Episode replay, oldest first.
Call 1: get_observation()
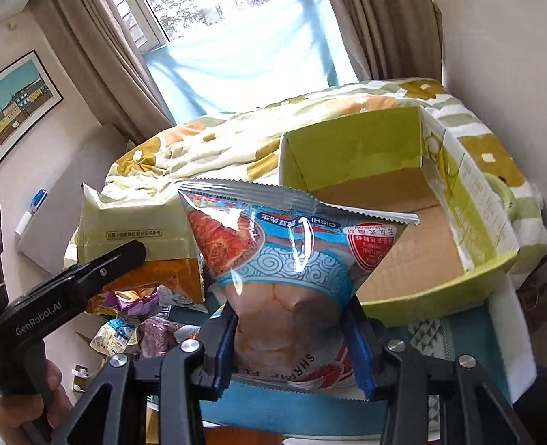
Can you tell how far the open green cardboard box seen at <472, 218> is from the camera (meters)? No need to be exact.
0.23
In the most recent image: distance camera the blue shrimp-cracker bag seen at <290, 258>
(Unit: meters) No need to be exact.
0.09
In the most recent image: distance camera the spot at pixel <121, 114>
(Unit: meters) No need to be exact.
1.31
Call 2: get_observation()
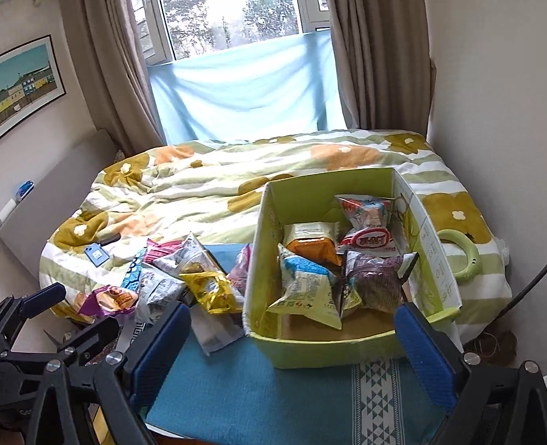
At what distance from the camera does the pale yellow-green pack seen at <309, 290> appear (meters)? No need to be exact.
0.31
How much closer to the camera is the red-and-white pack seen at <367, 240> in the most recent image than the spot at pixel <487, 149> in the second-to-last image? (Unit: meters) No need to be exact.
0.14
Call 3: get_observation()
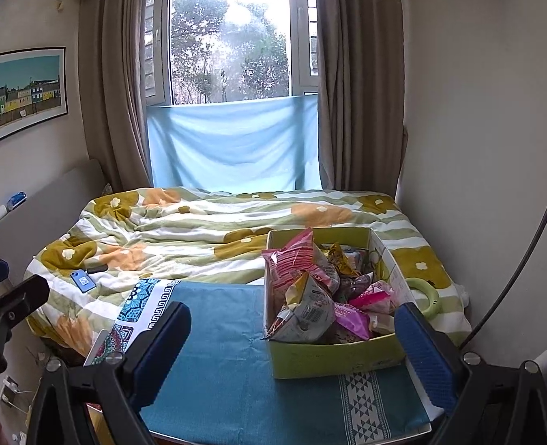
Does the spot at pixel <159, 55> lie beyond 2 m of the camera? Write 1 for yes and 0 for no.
0
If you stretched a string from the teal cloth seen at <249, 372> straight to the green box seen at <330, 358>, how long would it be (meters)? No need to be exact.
0.17
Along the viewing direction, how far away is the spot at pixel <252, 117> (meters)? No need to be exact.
1.49
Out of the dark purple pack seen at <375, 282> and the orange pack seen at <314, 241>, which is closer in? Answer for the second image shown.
dark purple pack
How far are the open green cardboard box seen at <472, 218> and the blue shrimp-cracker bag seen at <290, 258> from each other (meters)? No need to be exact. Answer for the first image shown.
0.28
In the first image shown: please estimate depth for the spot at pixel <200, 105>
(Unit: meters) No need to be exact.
1.45
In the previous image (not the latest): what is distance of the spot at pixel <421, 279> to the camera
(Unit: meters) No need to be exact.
0.31
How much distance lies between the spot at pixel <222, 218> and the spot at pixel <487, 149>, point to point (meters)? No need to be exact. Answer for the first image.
0.81
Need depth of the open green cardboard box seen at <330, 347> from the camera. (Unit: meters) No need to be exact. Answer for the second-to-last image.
0.23
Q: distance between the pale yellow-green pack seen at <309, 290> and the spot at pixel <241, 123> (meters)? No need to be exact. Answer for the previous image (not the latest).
1.38
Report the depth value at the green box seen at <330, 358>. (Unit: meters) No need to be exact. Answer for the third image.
0.31
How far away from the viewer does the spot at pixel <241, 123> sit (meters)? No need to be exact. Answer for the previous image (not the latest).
1.47
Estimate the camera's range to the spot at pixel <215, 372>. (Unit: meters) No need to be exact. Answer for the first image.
0.06
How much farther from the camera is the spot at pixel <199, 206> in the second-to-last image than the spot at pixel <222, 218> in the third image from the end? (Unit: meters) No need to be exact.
0.86
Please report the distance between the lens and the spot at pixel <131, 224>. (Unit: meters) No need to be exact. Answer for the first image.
0.15
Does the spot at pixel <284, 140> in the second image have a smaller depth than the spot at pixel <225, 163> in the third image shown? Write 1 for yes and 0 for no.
1
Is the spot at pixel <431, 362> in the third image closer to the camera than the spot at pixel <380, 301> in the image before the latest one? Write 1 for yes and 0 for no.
1
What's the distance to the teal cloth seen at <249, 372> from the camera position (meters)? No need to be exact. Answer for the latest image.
0.38
